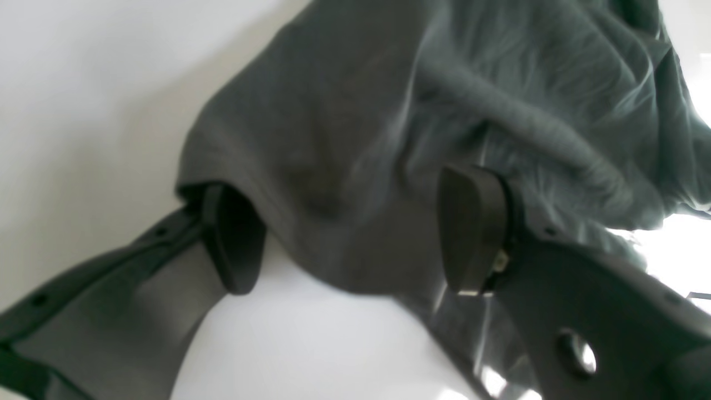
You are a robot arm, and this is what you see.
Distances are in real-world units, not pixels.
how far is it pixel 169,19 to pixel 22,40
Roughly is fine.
4 cm
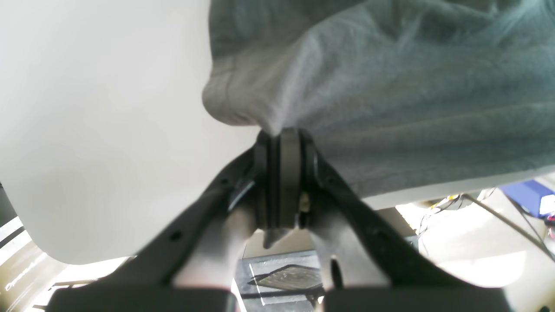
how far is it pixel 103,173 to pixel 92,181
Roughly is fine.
2 cm
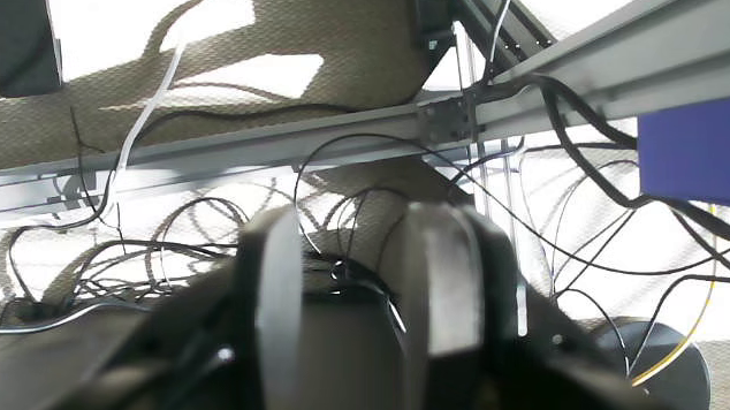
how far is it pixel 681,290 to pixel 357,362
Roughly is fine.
60 cm
